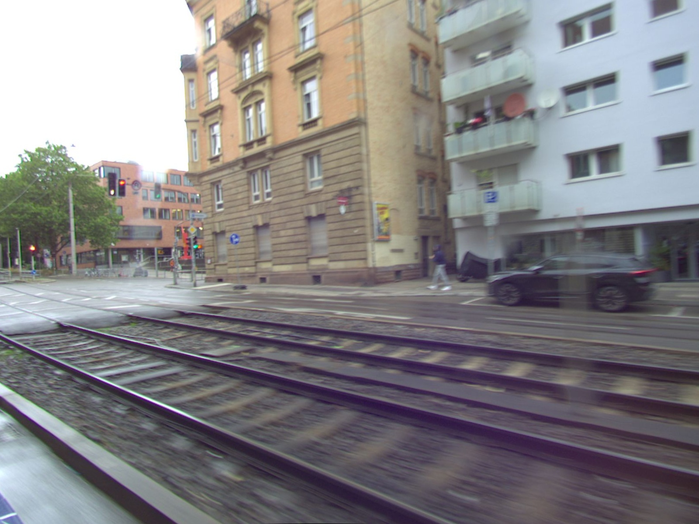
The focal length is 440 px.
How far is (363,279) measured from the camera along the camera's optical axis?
68.6 feet

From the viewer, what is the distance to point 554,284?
43.1 ft

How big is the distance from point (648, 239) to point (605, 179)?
108 inches

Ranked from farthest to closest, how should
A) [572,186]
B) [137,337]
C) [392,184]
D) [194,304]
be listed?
[392,184], [572,186], [194,304], [137,337]

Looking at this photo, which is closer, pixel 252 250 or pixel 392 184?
pixel 392 184

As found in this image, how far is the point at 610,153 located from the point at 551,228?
3512 millimetres

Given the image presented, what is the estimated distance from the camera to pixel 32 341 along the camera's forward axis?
972cm

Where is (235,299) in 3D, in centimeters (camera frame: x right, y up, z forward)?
(-519, -165, 1947)

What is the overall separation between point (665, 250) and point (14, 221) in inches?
2447

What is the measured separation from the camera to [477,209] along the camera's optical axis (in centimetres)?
1993

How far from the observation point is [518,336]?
25.7ft

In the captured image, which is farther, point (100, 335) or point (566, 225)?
point (566, 225)

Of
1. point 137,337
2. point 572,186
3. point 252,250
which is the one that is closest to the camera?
point 137,337

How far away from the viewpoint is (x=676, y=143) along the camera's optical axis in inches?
663

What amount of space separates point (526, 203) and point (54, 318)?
17742 millimetres

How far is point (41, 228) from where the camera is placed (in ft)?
173

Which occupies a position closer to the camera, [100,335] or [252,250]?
[100,335]

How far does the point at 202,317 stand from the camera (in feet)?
40.5

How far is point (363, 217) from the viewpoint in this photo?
68.8 feet

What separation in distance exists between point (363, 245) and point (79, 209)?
50.3 metres

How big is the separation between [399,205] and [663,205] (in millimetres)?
11013

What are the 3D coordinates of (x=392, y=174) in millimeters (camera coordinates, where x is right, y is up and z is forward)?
(2211, 4468, 23016)

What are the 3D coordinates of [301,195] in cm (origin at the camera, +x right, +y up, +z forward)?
(-261, 352, 2347)
